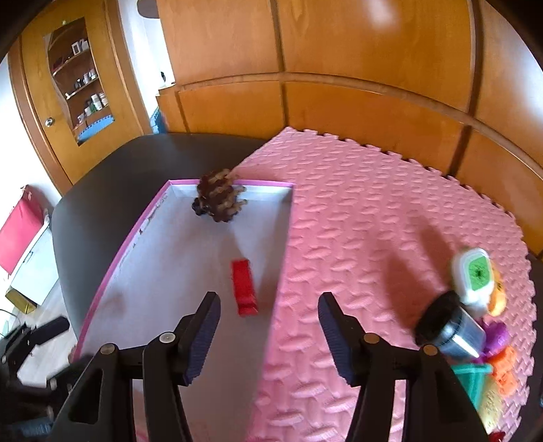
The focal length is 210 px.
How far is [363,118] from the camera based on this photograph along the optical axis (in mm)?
361

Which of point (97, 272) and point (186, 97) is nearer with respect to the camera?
point (97, 272)

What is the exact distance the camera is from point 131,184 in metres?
0.46

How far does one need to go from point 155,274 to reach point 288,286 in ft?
0.49

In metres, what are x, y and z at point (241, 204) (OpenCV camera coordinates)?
(-0.034, -0.020, 0.247)

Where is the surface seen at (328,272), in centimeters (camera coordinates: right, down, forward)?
(5.8, 5.2, 20.8)

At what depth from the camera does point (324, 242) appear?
0.767ft

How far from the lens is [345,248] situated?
0.745 feet

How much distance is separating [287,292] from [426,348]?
0.15 metres

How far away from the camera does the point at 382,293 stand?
0.607 feet

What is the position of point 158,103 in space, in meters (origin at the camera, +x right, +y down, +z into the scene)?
(-0.446, -0.484, 0.680)

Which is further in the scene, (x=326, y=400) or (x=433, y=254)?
(x=433, y=254)

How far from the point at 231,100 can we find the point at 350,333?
569mm

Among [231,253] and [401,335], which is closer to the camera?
[401,335]

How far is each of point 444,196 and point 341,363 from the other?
351mm

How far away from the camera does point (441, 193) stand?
27.9 cm

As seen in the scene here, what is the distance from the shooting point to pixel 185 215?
0.897ft

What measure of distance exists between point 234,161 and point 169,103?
45.1cm

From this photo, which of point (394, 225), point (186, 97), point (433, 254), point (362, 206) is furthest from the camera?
point (186, 97)

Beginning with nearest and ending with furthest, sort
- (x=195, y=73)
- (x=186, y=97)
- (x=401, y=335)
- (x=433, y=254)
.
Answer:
1. (x=401, y=335)
2. (x=433, y=254)
3. (x=195, y=73)
4. (x=186, y=97)

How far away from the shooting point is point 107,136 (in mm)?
1335

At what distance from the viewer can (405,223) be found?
9.55 inches

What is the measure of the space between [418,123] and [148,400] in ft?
1.53
